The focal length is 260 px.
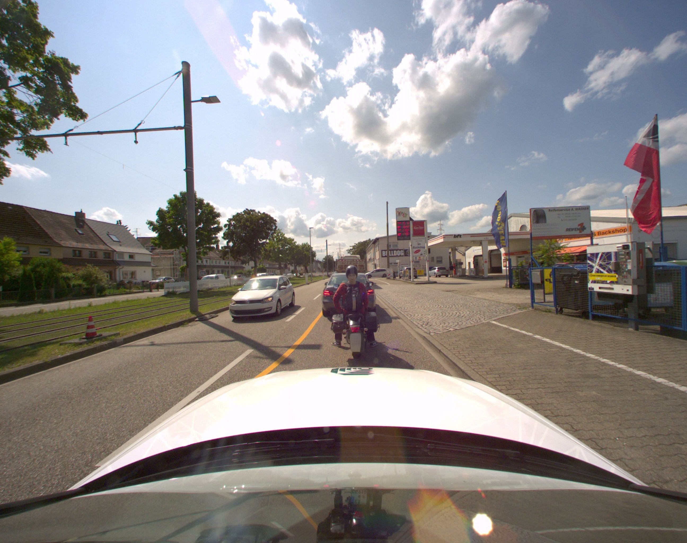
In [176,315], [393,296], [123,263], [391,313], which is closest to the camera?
[391,313]

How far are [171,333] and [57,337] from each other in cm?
327

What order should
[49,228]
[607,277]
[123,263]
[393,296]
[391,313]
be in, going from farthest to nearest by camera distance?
[123,263] → [49,228] → [393,296] → [391,313] → [607,277]

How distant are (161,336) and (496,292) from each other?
14.6 metres

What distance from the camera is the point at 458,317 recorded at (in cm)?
752

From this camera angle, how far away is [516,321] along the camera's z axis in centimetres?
662

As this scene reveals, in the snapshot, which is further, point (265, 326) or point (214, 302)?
point (214, 302)

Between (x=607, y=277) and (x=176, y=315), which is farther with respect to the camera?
(x=176, y=315)

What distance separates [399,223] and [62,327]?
23.4 metres

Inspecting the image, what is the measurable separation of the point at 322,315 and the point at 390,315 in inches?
91.0

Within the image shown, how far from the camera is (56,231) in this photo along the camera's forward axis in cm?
3137

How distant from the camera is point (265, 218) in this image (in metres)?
40.7

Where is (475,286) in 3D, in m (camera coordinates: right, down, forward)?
(9.21, 1.16, 18.60)

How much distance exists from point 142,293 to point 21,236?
13.1 meters

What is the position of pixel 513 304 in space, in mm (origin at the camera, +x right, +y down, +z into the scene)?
(5930, 1212, 9231)

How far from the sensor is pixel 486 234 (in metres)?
28.3

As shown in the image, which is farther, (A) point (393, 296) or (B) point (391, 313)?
(A) point (393, 296)

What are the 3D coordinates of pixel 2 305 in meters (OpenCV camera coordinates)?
(-23.20, 2.36, 17.26)

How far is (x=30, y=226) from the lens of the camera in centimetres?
2884

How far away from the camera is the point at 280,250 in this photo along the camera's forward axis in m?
56.2

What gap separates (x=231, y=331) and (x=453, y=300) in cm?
871

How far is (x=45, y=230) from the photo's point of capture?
98.8ft

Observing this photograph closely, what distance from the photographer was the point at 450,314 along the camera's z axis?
803cm
